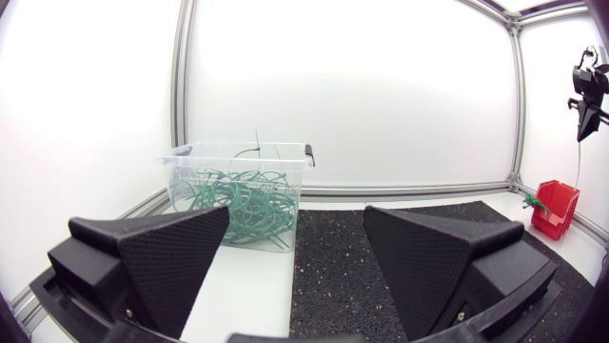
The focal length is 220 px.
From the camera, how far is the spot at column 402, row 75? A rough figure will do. 572 mm
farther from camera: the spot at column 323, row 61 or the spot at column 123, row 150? The spot at column 323, row 61
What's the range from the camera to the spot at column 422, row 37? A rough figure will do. 541 mm
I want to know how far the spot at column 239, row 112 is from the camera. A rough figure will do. 610 mm
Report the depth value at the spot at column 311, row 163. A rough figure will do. 338 mm
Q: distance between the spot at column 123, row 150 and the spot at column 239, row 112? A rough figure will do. 345 mm
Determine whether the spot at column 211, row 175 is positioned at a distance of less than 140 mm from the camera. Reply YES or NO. NO
